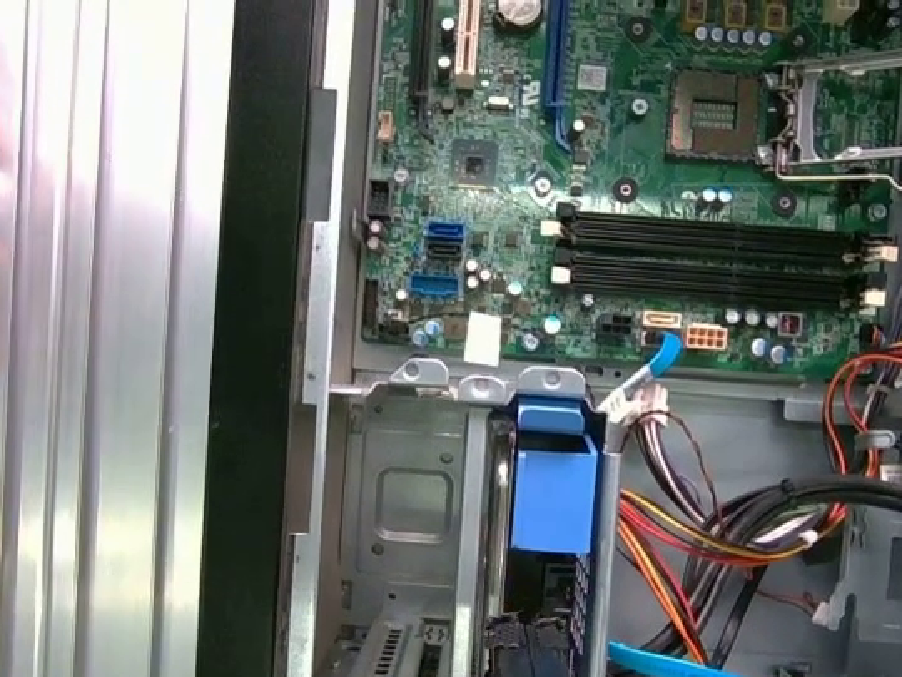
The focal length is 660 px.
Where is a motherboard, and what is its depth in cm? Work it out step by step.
Location: (573, 184)
Opposite edges: (370, 162), (889, 191)
Size in the image = sqrt((889 - 370)^2 + (191 - 162)^2) = 520 px
True size: about 24.6 cm
Distance from the camera = focal length * true size / size in the image = 660 * 24.6 / 520 = 31.2 cm
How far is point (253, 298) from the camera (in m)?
0.157
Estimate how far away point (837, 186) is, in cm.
31.2
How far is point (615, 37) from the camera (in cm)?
31.1
